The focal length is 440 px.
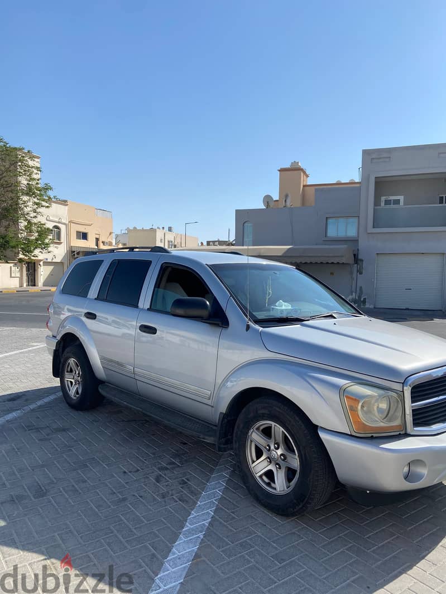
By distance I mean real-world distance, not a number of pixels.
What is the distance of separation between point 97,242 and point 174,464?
156ft

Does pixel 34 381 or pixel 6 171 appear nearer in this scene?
pixel 34 381

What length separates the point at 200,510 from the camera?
10.3 ft

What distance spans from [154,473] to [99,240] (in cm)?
4778

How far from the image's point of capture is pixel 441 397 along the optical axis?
286 centimetres

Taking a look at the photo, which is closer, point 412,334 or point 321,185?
point 412,334

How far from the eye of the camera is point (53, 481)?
139 inches

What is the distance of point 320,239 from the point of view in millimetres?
24969

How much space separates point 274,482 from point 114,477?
1.34 meters

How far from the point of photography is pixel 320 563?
2586 millimetres

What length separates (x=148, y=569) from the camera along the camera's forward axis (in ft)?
8.27

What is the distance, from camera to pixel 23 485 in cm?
345

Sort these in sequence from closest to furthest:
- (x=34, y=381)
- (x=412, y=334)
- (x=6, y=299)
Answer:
(x=412, y=334), (x=34, y=381), (x=6, y=299)

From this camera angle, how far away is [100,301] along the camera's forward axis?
4.88 metres

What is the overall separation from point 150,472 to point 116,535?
2.90 ft

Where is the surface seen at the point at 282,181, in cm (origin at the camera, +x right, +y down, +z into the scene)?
(445, -858, 3300)

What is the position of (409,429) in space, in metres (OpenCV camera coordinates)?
(1.12, 0.79, 2.66)

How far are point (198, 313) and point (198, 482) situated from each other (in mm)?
1385

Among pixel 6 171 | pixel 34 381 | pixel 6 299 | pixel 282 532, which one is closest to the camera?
pixel 282 532

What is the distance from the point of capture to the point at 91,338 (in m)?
4.86

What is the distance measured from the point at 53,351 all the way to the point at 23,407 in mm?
739

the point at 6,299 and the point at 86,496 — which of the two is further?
the point at 6,299

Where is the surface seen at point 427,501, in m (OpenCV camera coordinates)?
(1.53, 1.54, 3.33)
